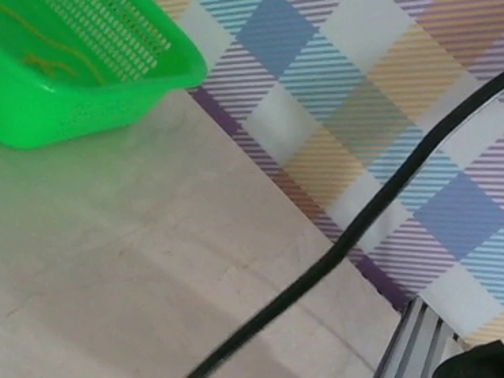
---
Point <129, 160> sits 21.5 in from the camera.
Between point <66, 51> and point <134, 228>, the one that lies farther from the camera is point <66, 51>.
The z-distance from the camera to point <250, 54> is 30.4 in.
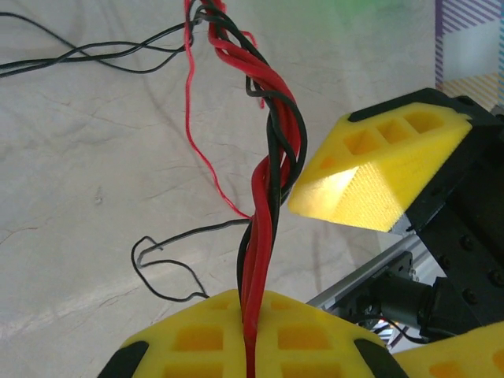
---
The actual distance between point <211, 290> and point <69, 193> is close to 5.4 in.
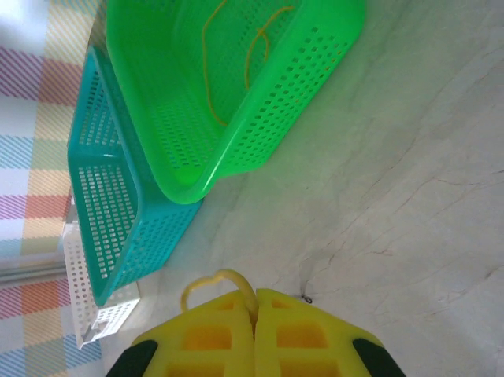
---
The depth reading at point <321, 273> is 11.1 in.
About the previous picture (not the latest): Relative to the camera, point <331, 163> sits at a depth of 3.9 in.
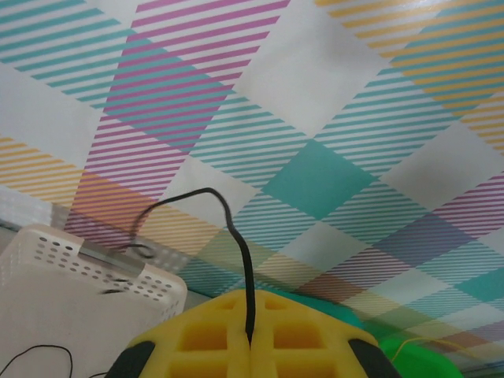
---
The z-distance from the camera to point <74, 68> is 10.0 in.
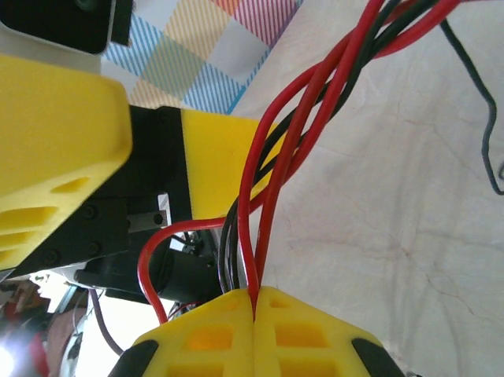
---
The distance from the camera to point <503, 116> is 7.9 in.
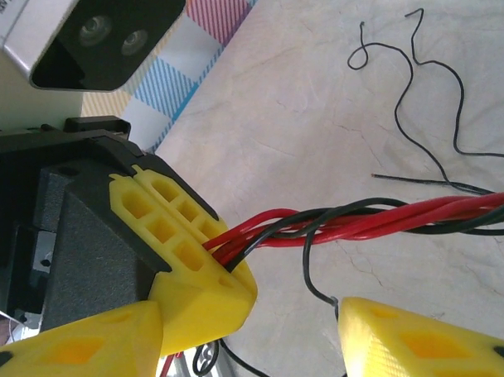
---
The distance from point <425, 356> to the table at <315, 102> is 12.5 in.
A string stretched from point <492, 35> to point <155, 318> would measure 11.7 in.
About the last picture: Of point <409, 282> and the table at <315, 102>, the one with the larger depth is the table at <315, 102>.
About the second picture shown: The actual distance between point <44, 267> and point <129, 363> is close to 6.4 in.
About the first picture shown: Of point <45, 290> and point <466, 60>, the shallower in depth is point <45, 290>.
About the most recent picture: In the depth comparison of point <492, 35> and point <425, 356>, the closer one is point <425, 356>.
